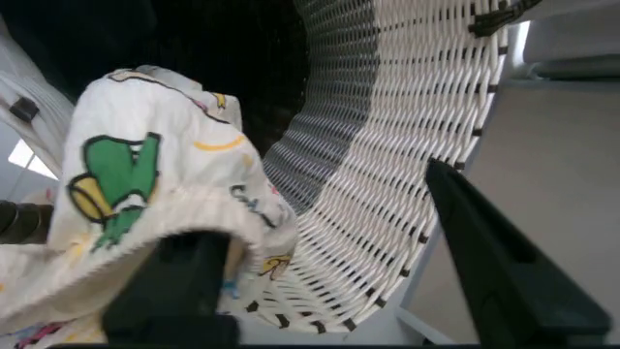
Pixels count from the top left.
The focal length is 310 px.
**Question:** Which object lies further away from the lens, pixel <604, 65> or pixel <398, 150>?
**Answer:** Pixel <604, 65> is more distant.

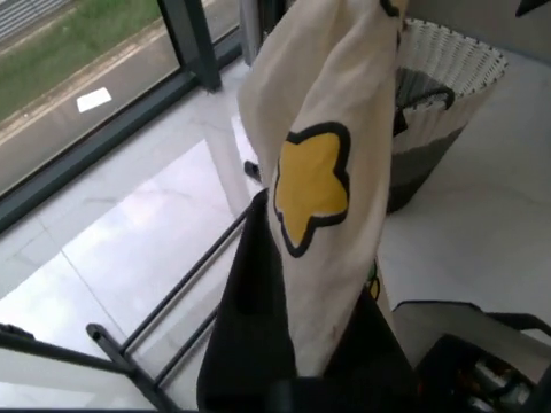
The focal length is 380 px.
**Question:** Which object lies further away from the lens, pixel <238, 51> or pixel <54, 263>?
**Answer:** Pixel <238, 51> is more distant.

